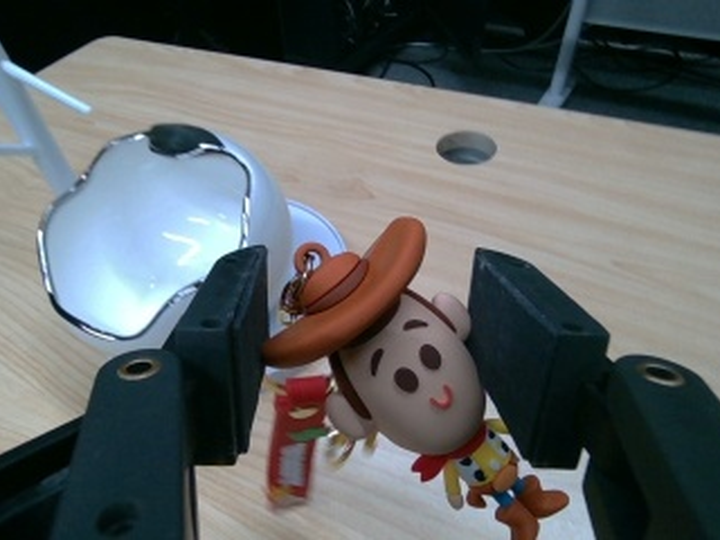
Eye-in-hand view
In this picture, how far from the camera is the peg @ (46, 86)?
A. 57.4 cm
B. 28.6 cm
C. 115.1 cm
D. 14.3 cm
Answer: B. 28.6 cm
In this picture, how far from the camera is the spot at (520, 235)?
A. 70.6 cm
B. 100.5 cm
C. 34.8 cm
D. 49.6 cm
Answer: C. 34.8 cm
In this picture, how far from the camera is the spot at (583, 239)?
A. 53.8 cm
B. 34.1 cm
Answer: B. 34.1 cm
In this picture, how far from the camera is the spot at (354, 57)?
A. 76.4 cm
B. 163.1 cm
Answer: B. 163.1 cm
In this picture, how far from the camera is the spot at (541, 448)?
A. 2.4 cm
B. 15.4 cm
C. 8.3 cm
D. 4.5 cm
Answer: C. 8.3 cm
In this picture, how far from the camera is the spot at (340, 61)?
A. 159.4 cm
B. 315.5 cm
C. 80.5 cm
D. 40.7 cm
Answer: A. 159.4 cm
